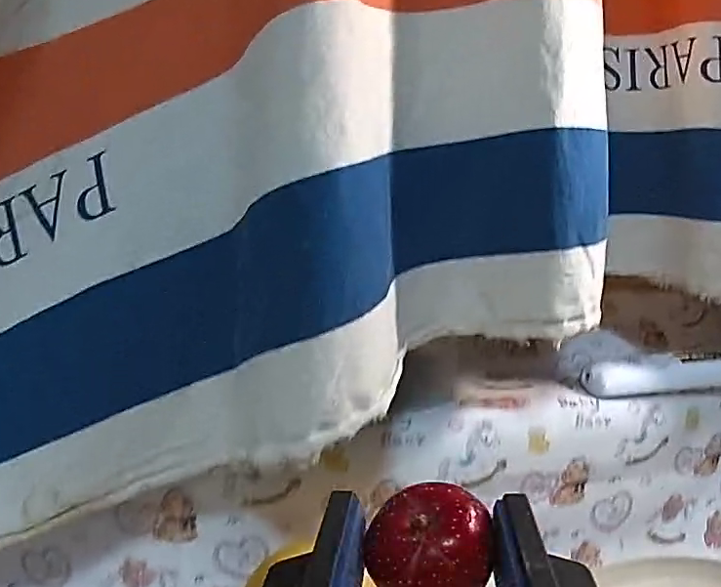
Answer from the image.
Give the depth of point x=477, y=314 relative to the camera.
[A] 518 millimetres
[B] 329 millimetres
B

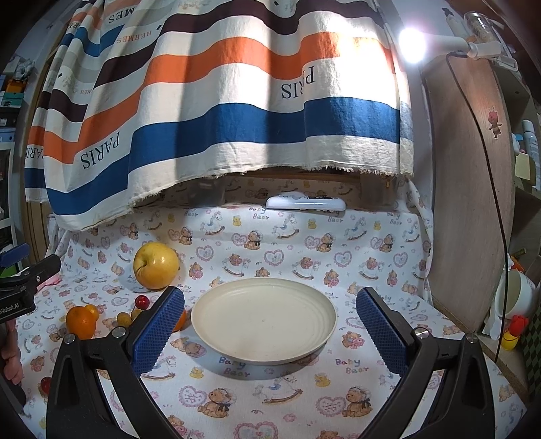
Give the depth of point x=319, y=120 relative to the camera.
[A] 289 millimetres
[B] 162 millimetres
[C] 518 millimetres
A

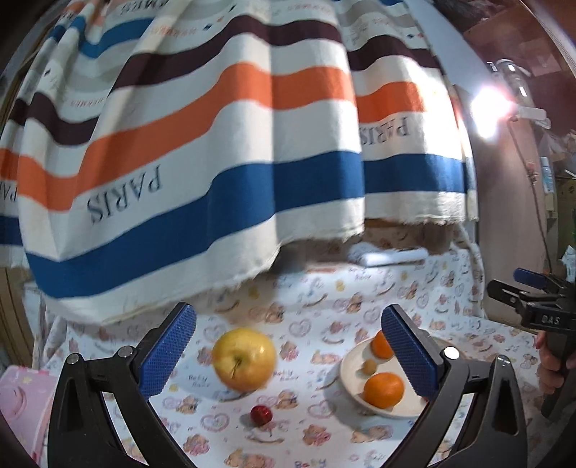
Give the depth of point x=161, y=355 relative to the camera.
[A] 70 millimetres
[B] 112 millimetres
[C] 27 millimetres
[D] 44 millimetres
A

